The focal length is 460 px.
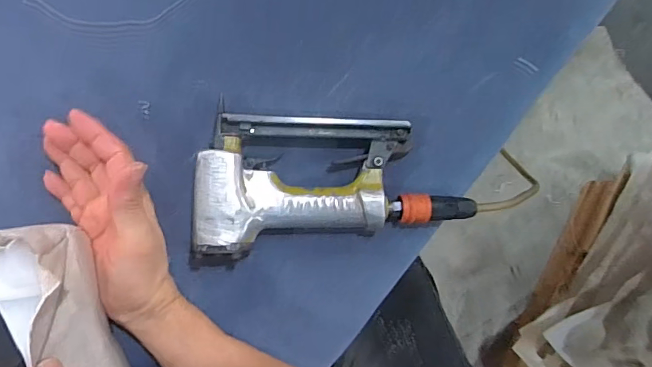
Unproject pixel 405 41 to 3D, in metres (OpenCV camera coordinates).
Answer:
(0.079, -0.142, 0.459)

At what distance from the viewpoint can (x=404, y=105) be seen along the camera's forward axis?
1.484ft

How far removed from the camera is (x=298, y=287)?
17.24 inches

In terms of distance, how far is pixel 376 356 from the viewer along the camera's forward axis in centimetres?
48.0

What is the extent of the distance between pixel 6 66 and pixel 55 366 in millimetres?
265

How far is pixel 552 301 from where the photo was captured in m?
1.125

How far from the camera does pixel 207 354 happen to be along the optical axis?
14.21 inches

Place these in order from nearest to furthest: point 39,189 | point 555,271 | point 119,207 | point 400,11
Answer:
point 119,207 → point 39,189 → point 400,11 → point 555,271

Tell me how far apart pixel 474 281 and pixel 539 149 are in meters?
0.431

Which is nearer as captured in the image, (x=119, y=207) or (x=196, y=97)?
(x=119, y=207)

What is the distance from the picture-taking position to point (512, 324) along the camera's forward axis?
120.5 centimetres

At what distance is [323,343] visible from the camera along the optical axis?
1.431 ft

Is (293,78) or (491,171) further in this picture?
(491,171)

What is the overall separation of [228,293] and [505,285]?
3.319 ft

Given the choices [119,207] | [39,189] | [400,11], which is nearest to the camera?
[119,207]

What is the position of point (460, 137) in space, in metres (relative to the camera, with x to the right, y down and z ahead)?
(0.135, -0.046, 0.462)

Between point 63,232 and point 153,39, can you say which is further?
point 153,39

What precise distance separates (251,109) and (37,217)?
0.690ft

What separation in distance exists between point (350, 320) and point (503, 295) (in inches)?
36.24

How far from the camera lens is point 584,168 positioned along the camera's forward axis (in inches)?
50.26

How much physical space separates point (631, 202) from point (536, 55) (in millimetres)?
820

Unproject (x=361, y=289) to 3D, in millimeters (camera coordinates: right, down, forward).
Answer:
(34, 102, 443)

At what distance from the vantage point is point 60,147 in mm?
385
